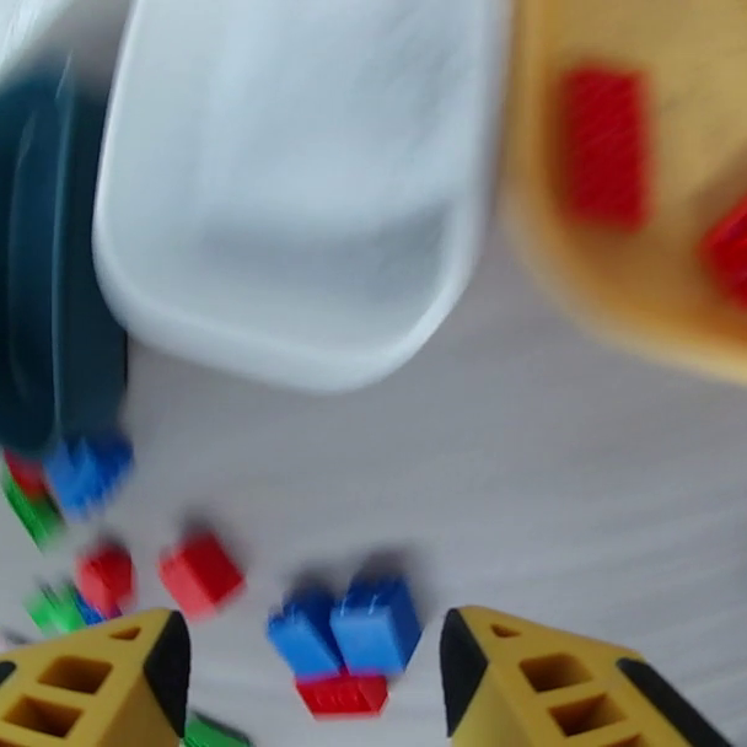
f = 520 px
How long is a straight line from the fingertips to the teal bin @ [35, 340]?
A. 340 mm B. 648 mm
A
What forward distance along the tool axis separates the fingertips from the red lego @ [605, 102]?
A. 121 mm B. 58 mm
A
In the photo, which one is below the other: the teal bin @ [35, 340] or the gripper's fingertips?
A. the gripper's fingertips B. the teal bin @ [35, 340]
A
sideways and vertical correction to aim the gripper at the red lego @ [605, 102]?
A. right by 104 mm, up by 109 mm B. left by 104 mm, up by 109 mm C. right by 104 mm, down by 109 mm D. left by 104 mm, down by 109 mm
A
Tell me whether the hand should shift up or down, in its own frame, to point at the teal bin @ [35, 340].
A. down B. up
A
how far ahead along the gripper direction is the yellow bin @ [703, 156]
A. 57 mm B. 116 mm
B
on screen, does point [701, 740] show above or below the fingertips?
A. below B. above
A
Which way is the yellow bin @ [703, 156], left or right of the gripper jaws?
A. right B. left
A
